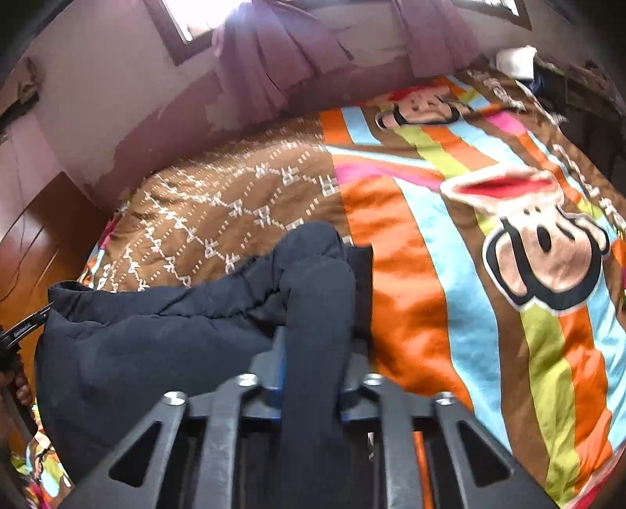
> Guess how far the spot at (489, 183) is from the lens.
11.7 inches
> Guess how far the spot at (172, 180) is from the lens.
25.3 inches
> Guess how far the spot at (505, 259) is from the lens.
8.4 inches
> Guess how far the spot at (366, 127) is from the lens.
22.2 inches
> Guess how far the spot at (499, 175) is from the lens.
11.7 inches
